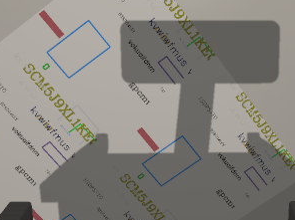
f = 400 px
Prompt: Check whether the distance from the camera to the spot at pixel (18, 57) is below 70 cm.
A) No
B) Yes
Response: B

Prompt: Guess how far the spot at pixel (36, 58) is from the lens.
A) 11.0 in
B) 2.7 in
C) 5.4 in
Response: A

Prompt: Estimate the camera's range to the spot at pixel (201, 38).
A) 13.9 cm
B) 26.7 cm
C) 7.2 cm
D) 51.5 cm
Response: B

